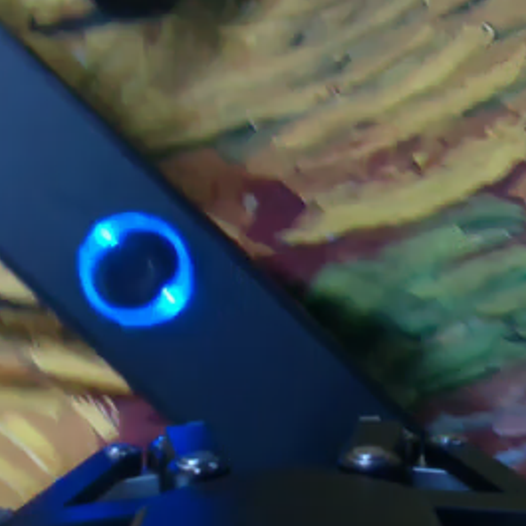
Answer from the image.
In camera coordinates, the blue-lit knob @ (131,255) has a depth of twelve inches.
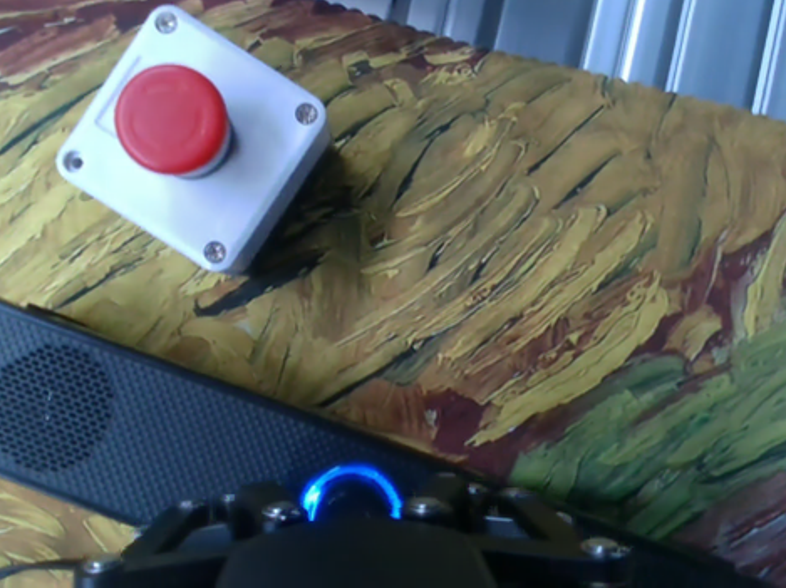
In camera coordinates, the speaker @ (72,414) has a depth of eleven inches.
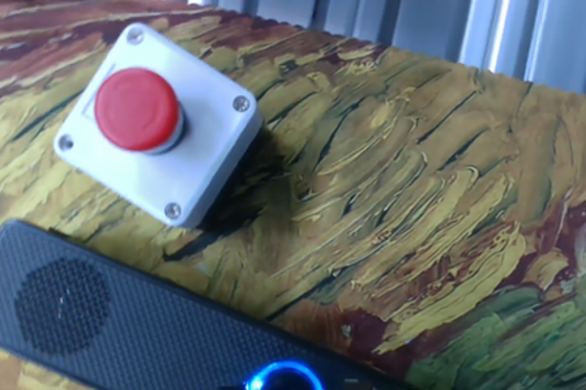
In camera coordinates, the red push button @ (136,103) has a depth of nine inches.
